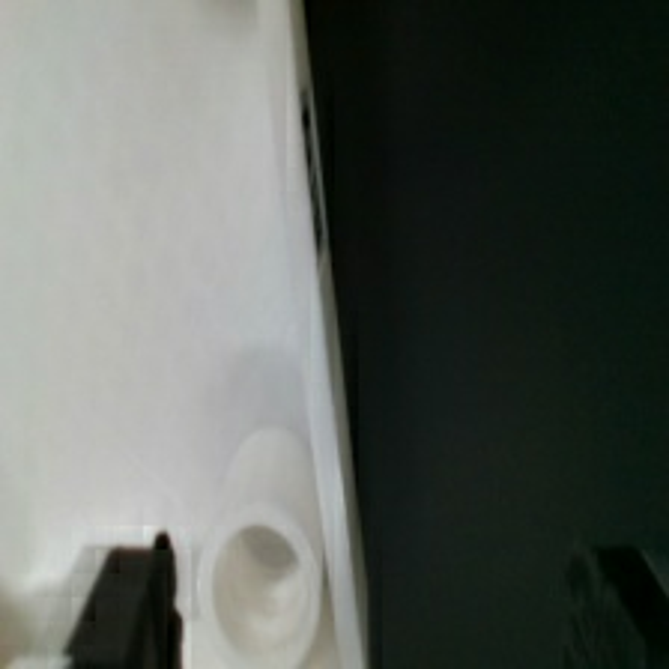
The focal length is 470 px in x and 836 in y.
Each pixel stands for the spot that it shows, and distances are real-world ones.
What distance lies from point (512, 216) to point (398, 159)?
0.033 metres

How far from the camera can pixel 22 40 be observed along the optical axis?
0.124 metres

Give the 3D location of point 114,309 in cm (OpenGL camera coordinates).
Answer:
(-6.6, 0.3, -13.9)

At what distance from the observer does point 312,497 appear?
0.133 metres

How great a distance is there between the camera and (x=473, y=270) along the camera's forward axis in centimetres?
13.6

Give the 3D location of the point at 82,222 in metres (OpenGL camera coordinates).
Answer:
(-0.073, 0.017, -0.134)

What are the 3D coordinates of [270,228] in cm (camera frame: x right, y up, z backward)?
(-1.9, 1.6, -13.3)

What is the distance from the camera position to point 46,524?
0.154 meters

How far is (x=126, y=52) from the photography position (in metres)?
0.124

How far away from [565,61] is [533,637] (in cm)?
10.6

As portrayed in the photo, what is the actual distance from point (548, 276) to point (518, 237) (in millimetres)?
11

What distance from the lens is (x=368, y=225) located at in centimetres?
13.4

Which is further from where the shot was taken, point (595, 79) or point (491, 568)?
point (491, 568)

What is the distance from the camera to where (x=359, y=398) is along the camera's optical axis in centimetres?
14.5

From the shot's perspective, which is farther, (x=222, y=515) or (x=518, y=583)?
(x=518, y=583)

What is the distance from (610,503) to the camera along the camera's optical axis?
0.494 ft

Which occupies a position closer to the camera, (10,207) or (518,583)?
(10,207)

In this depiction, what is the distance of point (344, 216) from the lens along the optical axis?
134 millimetres

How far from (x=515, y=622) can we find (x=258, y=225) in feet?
0.372

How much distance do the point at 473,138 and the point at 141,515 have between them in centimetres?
12.1

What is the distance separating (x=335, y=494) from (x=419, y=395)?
0.124 feet
